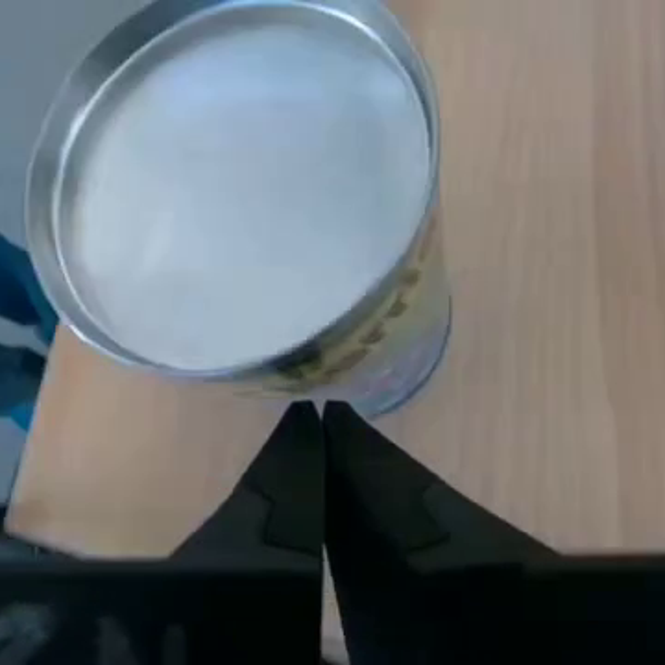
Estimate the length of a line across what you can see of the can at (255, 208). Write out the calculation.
Real span ≈ 7.2 cm
Edge pixels: (26, 208), (435, 208)
Span in pixels = 435 − 26 = 409 px
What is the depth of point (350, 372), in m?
0.121
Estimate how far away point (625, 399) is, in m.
0.149
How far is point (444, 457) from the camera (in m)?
0.160
